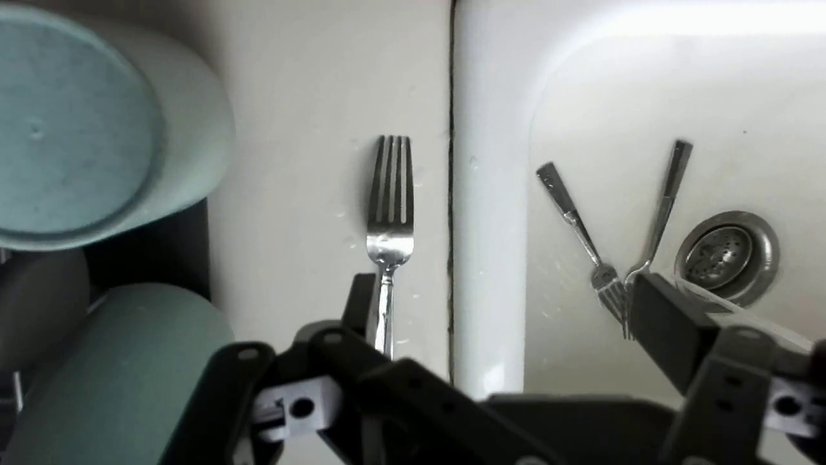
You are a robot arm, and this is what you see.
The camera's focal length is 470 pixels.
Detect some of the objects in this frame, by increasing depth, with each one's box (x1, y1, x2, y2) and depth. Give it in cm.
- light green cup: [0, 3, 235, 251]; 15.3 cm
- light green cup: [3, 284, 233, 465]; 17.1 cm
- silver metal fork: [367, 136, 414, 359]; 26.9 cm
- white sink: [454, 0, 826, 404]; 44.5 cm
- silver metal fork: [624, 140, 693, 340]; 46.6 cm
- silver metal fork: [537, 162, 628, 338]; 49.0 cm
- metal sink drain strainer: [675, 211, 779, 307]; 51.1 cm

